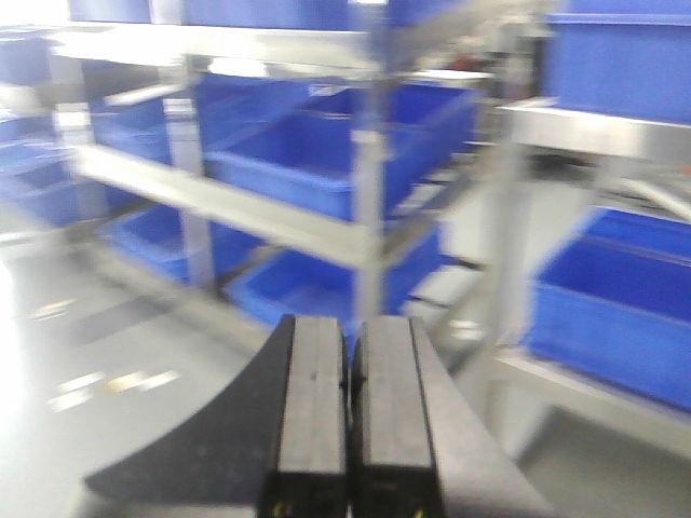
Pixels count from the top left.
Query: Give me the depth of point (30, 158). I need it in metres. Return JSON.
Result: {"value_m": 2.67}
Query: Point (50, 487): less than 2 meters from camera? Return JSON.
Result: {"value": true}
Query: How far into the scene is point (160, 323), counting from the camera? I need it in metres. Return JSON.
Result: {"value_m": 1.87}
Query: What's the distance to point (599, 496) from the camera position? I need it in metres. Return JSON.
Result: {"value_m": 1.24}
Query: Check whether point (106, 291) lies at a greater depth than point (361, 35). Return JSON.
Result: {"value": true}
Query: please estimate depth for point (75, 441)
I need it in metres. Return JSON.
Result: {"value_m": 1.35}
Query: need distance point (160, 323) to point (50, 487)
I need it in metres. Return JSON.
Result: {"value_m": 0.71}
